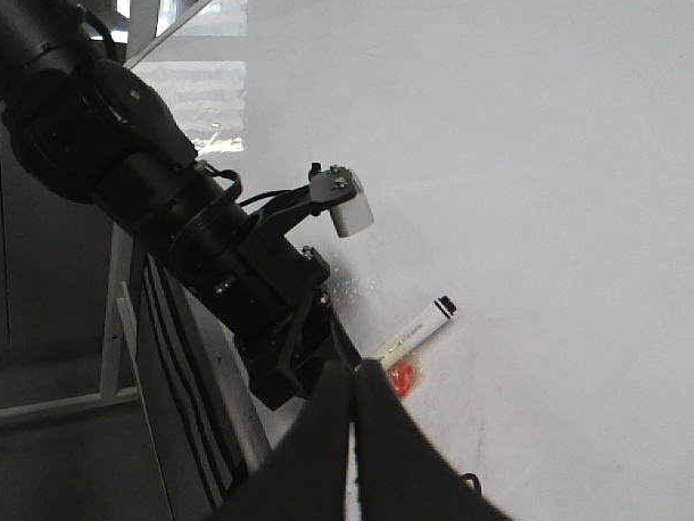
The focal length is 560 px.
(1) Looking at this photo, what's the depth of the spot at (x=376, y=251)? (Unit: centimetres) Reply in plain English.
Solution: In camera coordinates, the spot at (x=376, y=251) has a depth of 43.4cm.
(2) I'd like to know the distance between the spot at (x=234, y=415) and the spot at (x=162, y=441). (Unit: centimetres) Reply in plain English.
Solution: The direct distance between the spot at (x=234, y=415) and the spot at (x=162, y=441) works out to 42.3cm.
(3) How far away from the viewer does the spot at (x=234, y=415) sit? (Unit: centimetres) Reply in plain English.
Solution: In camera coordinates, the spot at (x=234, y=415) has a depth of 42.2cm.
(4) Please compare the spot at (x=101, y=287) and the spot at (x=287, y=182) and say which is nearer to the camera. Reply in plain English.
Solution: In this photo, of the spot at (x=101, y=287) and the spot at (x=287, y=182), the one closer to the camera is the spot at (x=287, y=182).
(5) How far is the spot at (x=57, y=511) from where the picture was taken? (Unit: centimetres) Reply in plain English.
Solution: Measured from the camera, the spot at (x=57, y=511) is 114.0cm away.
